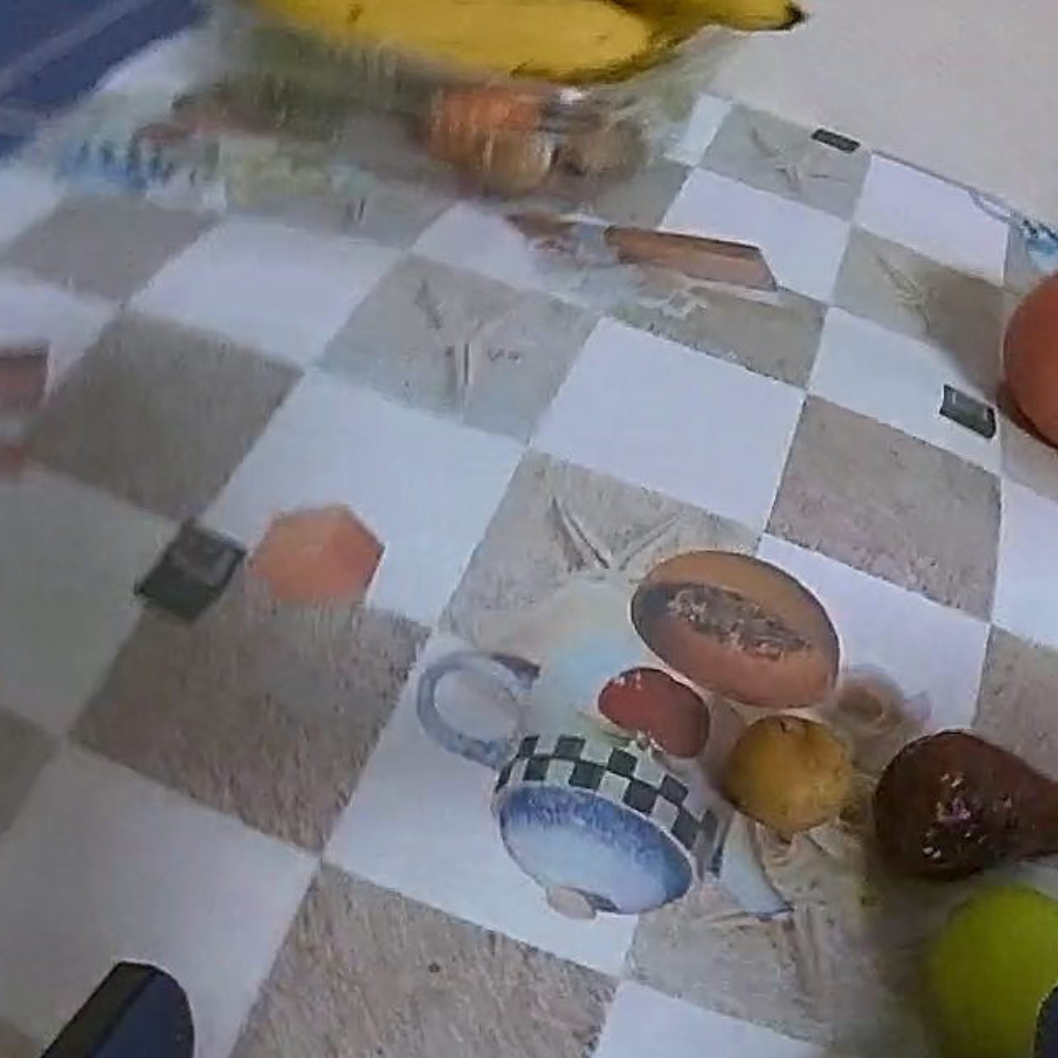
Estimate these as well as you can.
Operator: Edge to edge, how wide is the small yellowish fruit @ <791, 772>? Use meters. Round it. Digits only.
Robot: 0.03
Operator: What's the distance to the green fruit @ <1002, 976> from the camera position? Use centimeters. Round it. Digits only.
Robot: 18
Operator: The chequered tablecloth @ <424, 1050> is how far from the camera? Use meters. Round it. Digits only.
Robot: 0.19
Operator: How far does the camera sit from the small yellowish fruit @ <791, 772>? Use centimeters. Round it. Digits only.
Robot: 21
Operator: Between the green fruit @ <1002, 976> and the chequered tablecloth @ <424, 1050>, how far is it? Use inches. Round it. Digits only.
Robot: 4
